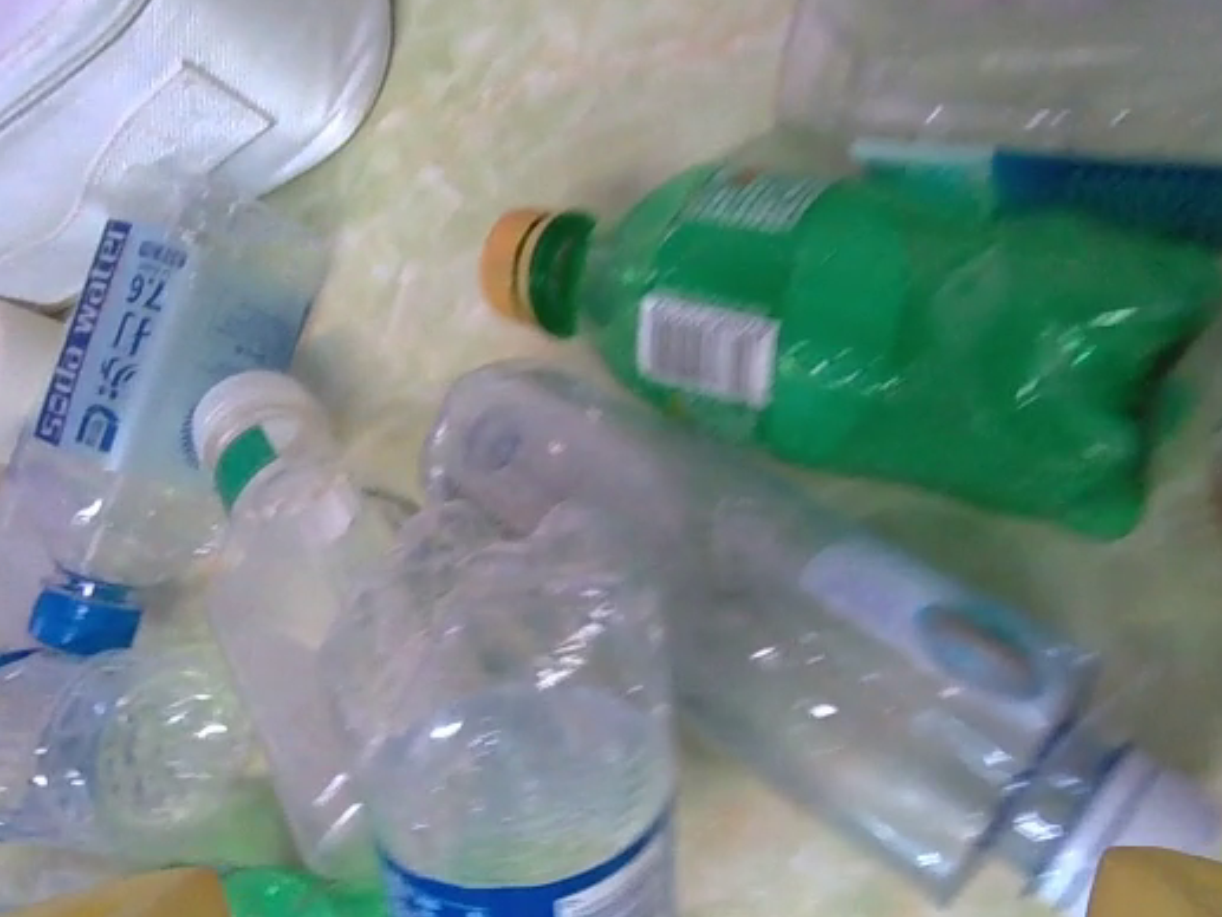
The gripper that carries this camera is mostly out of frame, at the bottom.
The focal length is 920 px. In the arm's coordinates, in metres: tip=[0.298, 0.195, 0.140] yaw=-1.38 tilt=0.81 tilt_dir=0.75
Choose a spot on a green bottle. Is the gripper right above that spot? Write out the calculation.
Green bottle: at (894, 332)
Going straight down, the gripper lands at: (896, 834)
Gap right in the image ~ 0.012 m
Gap up in the image ~ 0.089 m
Image right, in the arm's axes = (cos(yaw), sin(yaw)) = (cos(-1.38), sin(-1.38)) = (0.190, -0.982)
Image up, in the arm's axes = (-sin(yaw), cos(yaw)) = (0.982, 0.190)
Move = gap right * image right + gap up * image up = 0.012 * (0.190, -0.982) + 0.089 * (0.982, 0.190) = (0.090, 0.005) m
New position = tip + move = (0.298, 0.195) + (0.090, 0.005) = (0.388, 0.200) m
Length of the move = sqrt(0.090**2 + 0.005**2) = 0.090 m
Lined up (within 0.02 m)? 0.090 >= 0.02, so no
